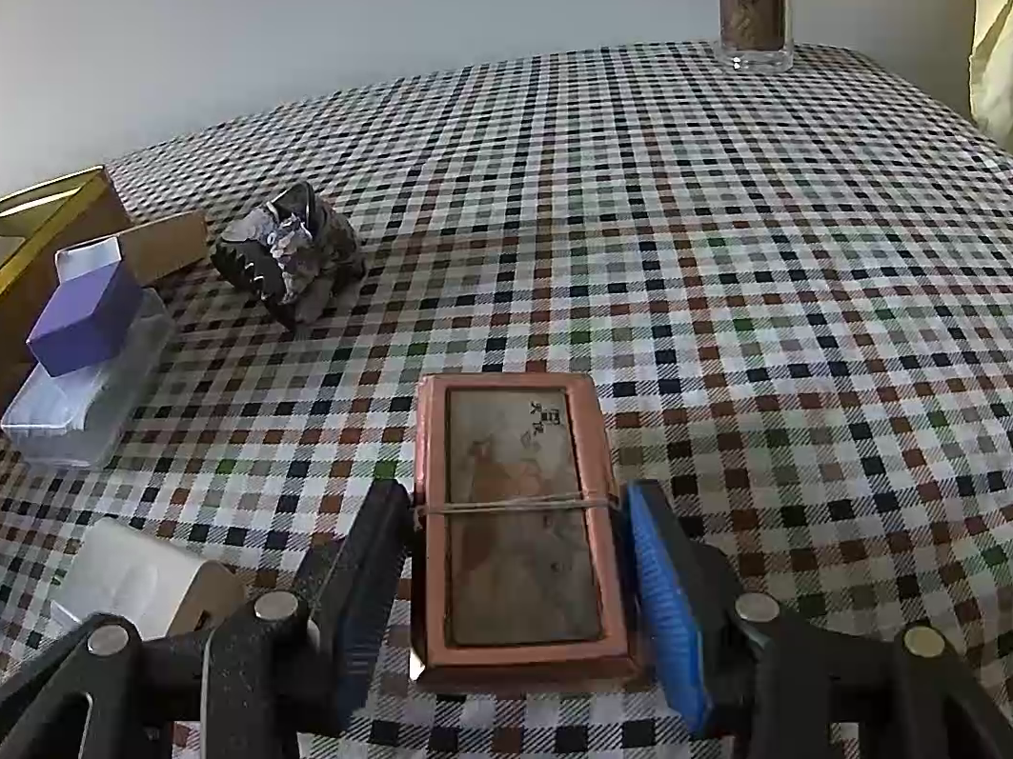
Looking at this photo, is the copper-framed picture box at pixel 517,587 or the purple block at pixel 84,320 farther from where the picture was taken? the purple block
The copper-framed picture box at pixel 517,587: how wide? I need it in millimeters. around 36 mm
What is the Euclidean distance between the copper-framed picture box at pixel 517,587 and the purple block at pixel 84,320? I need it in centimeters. around 16.7 cm
